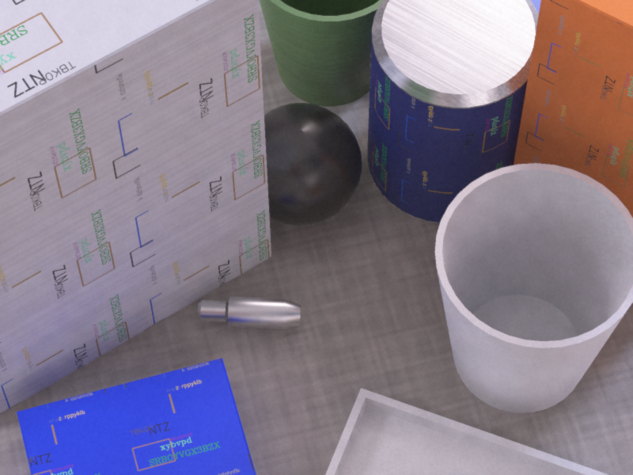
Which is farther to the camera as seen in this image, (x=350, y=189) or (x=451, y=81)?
(x=350, y=189)

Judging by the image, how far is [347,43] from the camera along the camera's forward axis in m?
0.888

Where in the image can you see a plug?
(252, 312)

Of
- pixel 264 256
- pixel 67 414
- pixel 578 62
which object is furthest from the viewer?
pixel 264 256

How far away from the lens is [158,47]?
0.714 m

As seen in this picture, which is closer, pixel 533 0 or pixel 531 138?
pixel 531 138

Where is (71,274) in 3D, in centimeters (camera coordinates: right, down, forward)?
(-10.1, 1.5, 80.9)

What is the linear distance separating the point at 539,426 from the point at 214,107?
0.218 meters

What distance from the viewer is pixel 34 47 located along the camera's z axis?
0.701 meters

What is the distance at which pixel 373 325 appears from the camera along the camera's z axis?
89.2cm

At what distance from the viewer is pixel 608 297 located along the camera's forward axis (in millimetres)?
839

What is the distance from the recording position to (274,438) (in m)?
0.866

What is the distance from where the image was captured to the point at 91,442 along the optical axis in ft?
2.745

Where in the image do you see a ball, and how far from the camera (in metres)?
[309,164], 0.872 metres

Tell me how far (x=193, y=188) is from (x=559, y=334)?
0.188m

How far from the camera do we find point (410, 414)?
0.859 meters

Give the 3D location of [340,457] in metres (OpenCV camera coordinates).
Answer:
(0.010, 0.095, 0.848)

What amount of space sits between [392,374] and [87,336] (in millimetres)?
138

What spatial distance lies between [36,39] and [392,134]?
8.36 inches
